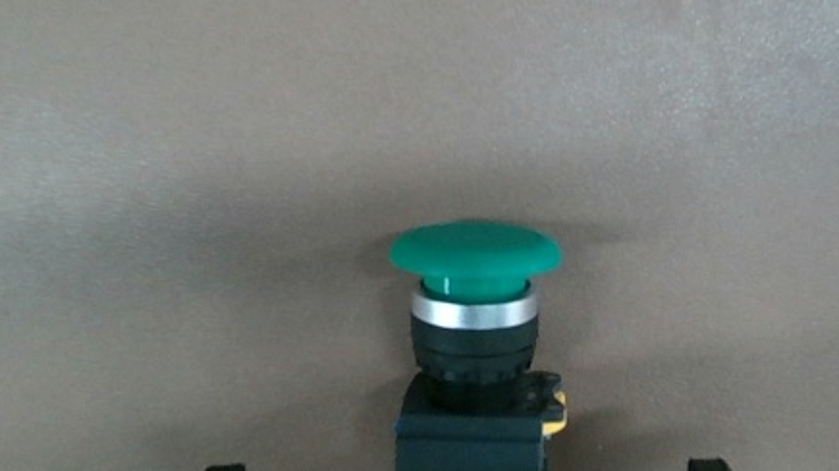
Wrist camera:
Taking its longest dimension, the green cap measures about 0.036 metres.
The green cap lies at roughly 0.161 metres from the camera.
